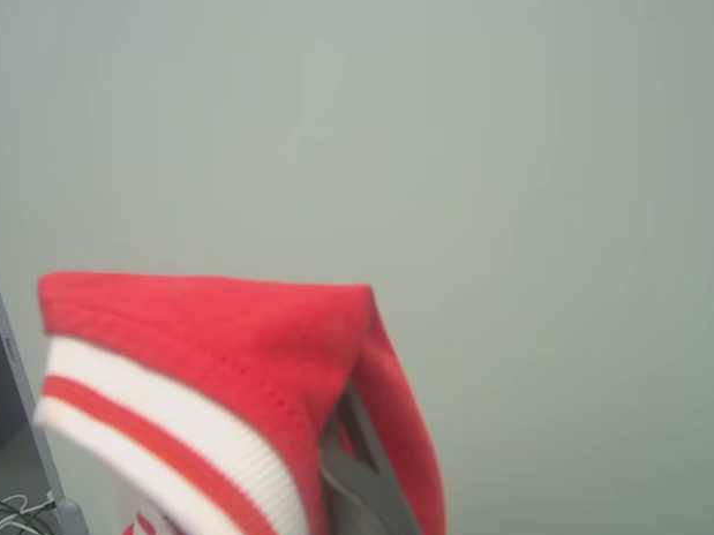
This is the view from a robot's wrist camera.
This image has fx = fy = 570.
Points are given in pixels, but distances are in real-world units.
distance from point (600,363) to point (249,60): 17.0 inches
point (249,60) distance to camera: 21.3 inches
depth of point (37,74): 22.4 inches
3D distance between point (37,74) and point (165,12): 6.0 inches
